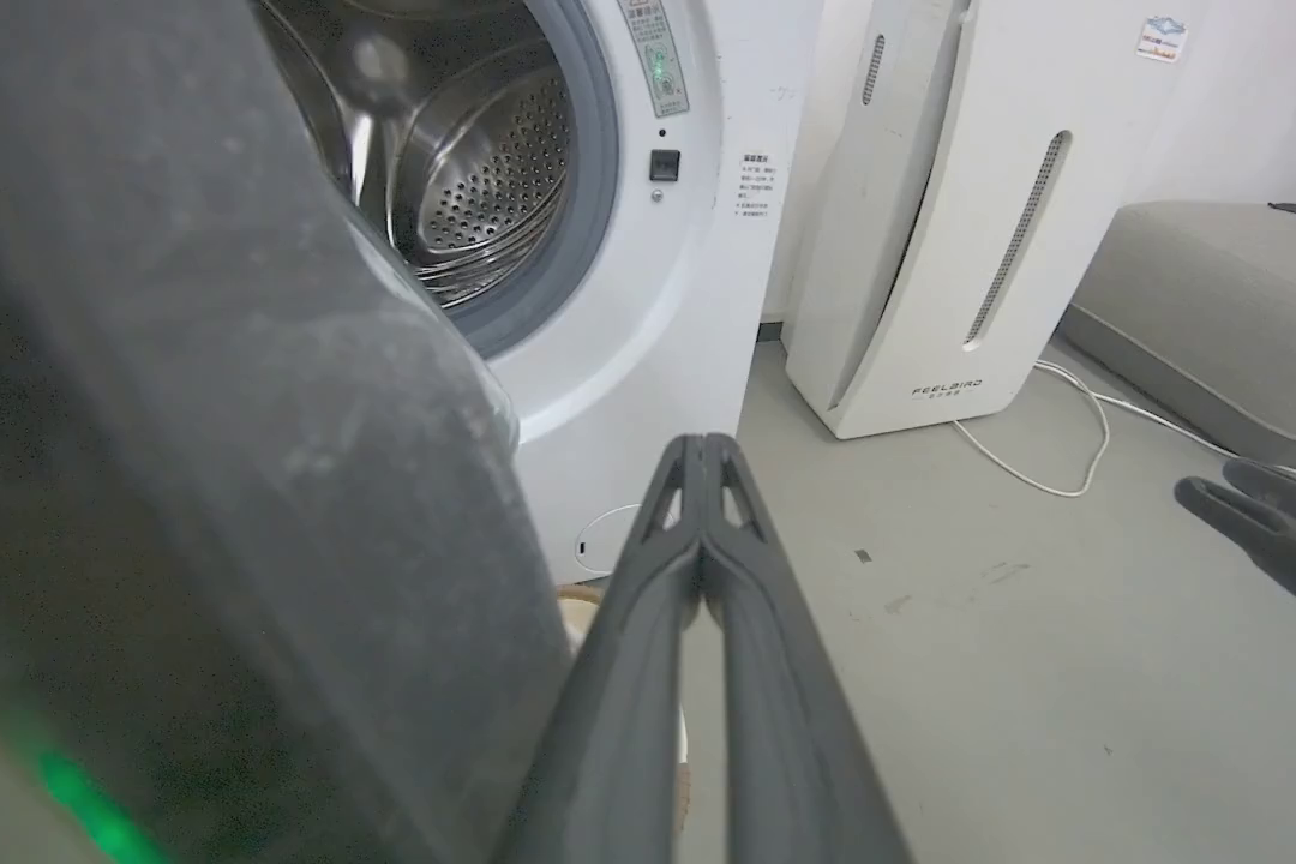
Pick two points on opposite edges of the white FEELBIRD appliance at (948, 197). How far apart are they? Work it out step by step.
Actual size ≈ 40.3 cm
Opposite edges: (830, 163), (1099, 241)
Size in the image = √((1099 − 830)² + (241 − 163)²) = 280 px
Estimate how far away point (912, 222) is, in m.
0.781
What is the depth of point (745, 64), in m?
0.386
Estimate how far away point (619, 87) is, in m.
0.386
